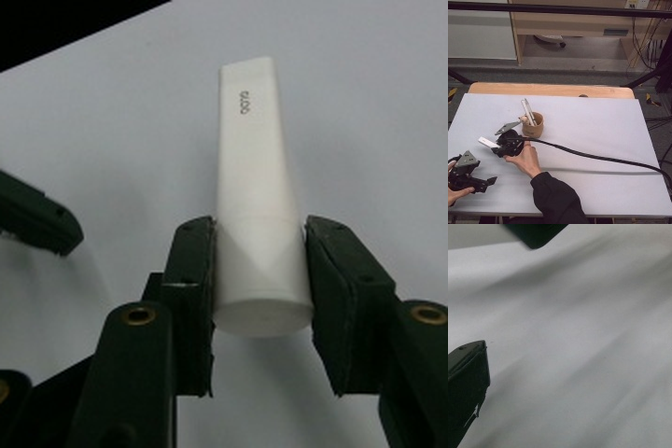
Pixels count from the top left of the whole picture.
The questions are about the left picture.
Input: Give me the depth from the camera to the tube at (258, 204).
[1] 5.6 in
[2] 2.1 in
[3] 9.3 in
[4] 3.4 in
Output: 4
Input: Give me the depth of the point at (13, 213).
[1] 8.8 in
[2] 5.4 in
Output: 2
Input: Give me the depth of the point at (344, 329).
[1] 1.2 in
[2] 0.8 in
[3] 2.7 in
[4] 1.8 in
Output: 3
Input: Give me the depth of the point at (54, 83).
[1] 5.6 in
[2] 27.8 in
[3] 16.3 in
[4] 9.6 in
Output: 4
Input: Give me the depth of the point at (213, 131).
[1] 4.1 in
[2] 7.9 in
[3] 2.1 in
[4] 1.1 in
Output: 2
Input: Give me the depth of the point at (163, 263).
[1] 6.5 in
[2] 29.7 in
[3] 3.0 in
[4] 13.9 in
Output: 1
